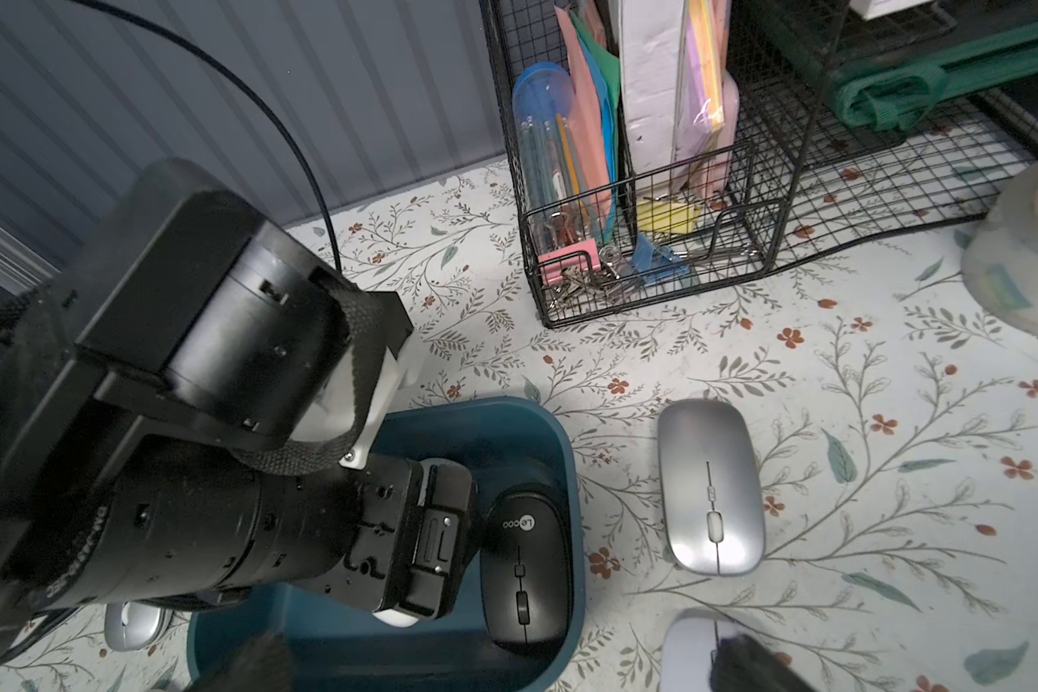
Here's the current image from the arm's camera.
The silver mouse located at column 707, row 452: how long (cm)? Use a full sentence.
Lengthwise, the silver mouse located at column 707, row 452 comes in at around 10.6 centimeters.
